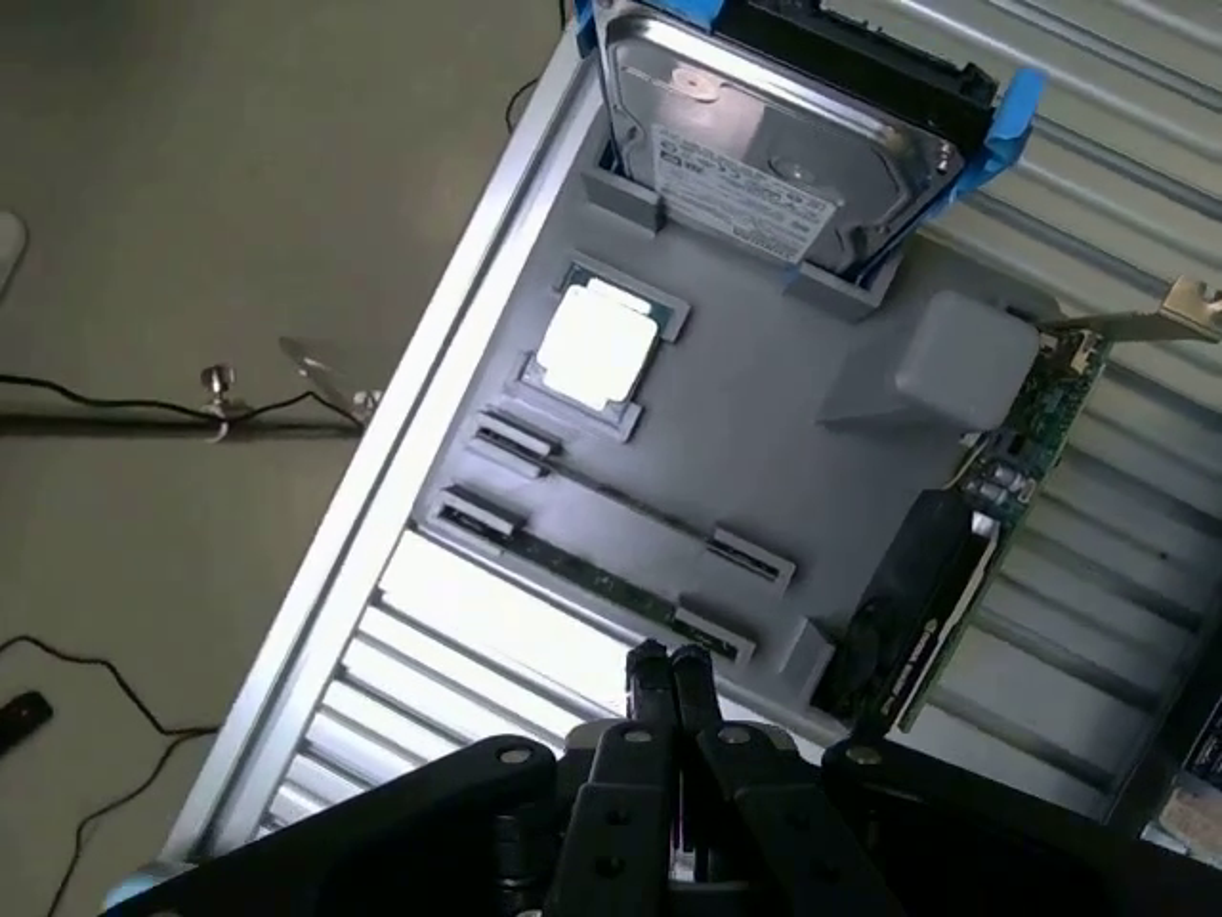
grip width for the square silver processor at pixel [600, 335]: 4 centimetres
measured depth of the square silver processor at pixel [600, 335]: 31 centimetres
